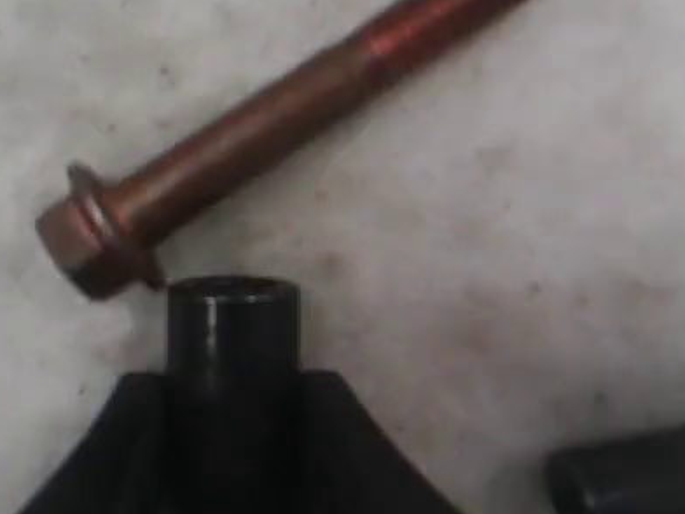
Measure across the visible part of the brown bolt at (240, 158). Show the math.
Physical span ≈ 6.2 cm
Edges: (54, 259), (477, 31)
Span in pixels = sqrt((477 - 54)^2 + (259 - 31)^2) = 481 px
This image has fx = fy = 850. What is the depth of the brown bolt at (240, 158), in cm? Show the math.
Depth = focal length * physical span / span in pixels = 850 * 6.2 / 481 = 11.0 cm
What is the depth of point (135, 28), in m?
0.114
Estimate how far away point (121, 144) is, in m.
0.117
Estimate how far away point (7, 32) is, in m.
0.113
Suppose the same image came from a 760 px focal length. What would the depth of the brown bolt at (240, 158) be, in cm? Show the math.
Depth = focal length * physical span / span in pixels = 760 * 6.2 / 481 = 9.8 cm
